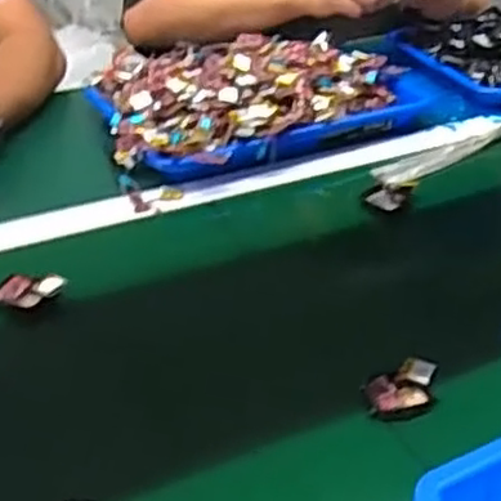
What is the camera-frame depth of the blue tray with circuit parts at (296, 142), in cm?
92.5
